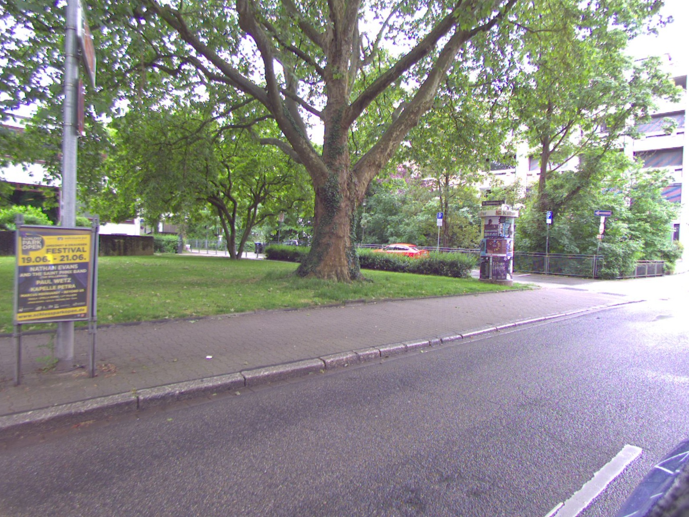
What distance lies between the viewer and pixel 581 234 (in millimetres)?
30589

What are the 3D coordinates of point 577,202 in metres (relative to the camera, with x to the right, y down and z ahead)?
(13.47, -3.10, 25.57)

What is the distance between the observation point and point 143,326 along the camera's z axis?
6639 millimetres

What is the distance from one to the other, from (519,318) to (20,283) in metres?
8.92

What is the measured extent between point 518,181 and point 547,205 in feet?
32.8

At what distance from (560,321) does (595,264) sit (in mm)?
15924

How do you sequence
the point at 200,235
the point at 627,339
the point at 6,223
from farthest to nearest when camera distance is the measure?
the point at 200,235 > the point at 6,223 > the point at 627,339

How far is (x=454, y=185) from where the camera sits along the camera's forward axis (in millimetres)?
38430

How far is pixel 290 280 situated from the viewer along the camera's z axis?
11563mm

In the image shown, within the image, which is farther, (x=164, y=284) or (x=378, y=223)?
(x=378, y=223)

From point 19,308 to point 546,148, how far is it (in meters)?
27.8

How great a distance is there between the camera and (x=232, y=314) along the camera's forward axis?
26.2ft

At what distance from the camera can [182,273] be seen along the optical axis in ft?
47.6

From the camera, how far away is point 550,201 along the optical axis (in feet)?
86.4

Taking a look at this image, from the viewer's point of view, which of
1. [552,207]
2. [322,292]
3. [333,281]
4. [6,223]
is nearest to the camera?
[322,292]

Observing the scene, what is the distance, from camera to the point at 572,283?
1956 cm

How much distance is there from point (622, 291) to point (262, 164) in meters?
18.7

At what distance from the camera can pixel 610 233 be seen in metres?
25.3

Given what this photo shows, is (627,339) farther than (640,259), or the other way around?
(640,259)

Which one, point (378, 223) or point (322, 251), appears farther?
point (378, 223)

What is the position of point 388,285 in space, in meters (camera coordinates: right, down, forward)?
(1.25, 0.74, 12.38)

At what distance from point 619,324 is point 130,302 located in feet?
32.9

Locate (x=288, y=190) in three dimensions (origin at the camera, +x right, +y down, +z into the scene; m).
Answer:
(-4.00, -4.62, 30.31)
